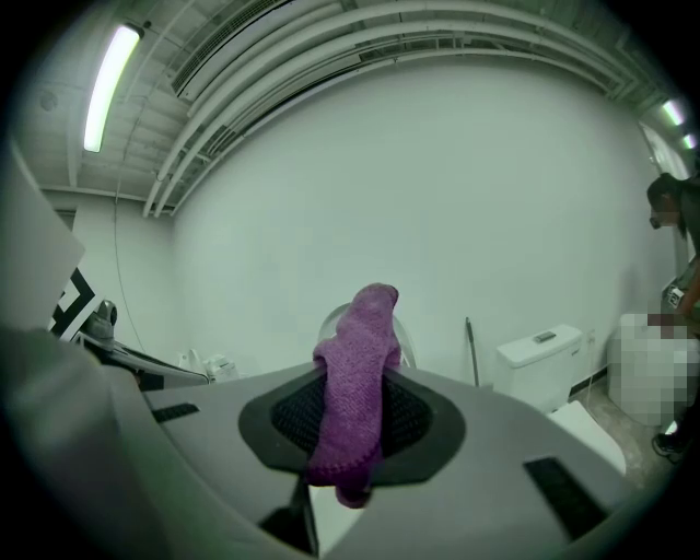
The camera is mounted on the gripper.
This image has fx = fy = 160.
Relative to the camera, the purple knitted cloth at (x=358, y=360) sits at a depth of 8.7cm.
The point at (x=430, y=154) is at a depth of 74.8cm.
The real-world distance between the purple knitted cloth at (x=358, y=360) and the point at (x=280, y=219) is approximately 119.4cm.
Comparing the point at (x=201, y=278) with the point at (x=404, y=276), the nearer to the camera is the point at (x=404, y=276).
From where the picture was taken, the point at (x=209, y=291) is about 139.7cm away.
